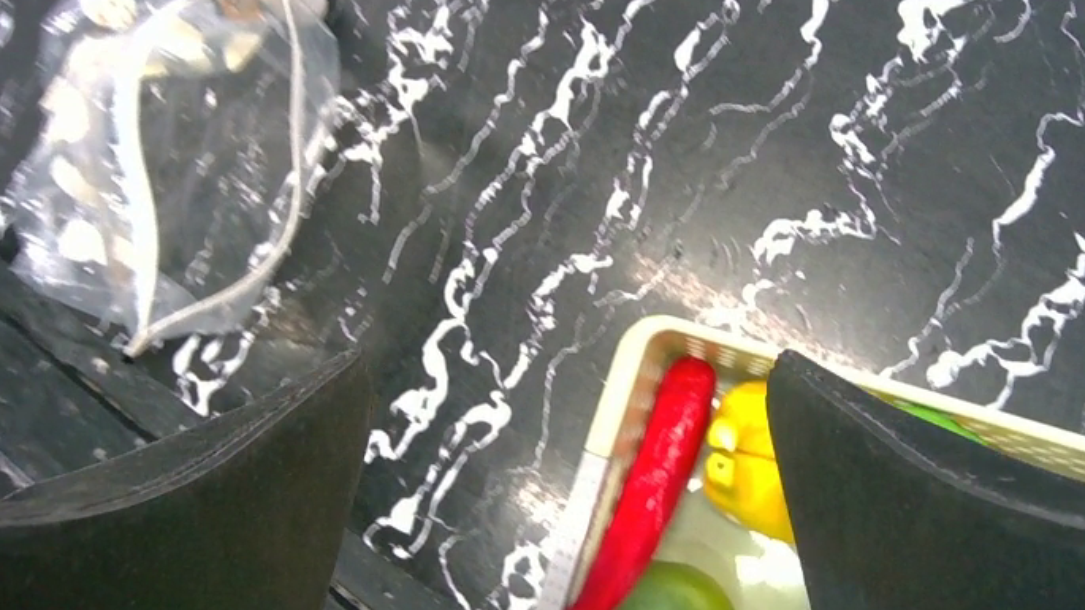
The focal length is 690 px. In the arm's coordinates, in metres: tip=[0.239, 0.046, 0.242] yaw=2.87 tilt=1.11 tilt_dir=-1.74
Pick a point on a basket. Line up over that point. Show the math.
Basket: at (662, 338)
Spot straight below the gripper: (642, 400)
Gap right in the picture ~ 0.011 m
Gap up in the picture ~ 0.026 m
Picture right, in the arm's axes = (cos(yaw), sin(yaw)) = (cos(2.87), sin(2.87)) = (-0.963, 0.268)
Picture up, in the arm's axes = (-sin(yaw), cos(yaw)) = (-0.268, -0.963)
Move = gap right * picture right + gap up * picture up = 0.011 * (-0.963, 0.268) + 0.026 * (-0.268, -0.963) = (-0.018, -0.022) m
Target = tip + move = (0.239, 0.046) + (-0.018, -0.022) = (0.221, 0.024) m
Distance to move = sqrt((-0.018)**2 + (-0.022)**2) = 0.028 m
Lined up to begin with (within 0.02 m)? 0.028 >= 0.02, so no
